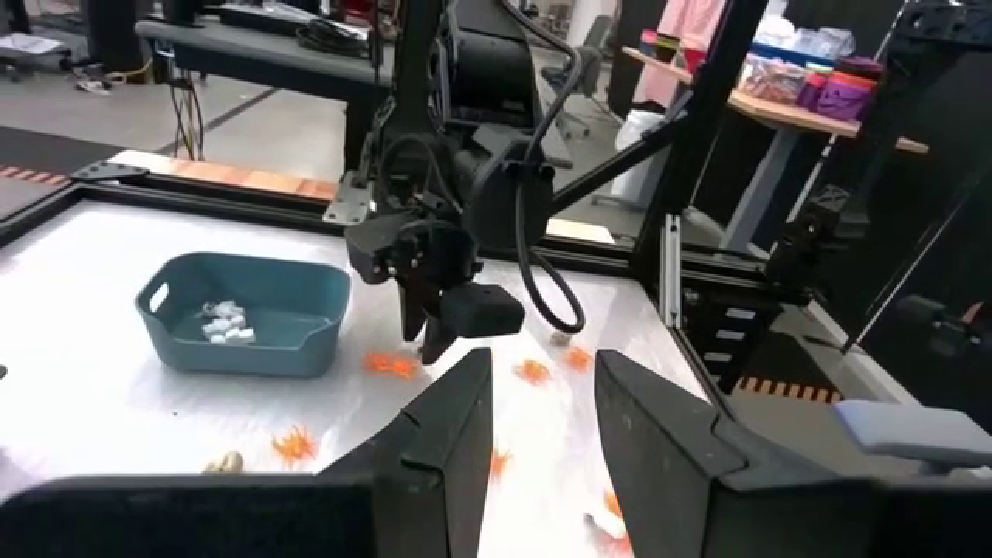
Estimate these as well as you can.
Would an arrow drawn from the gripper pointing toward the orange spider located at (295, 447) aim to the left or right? Left.
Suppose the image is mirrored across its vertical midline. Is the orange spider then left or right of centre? Right.
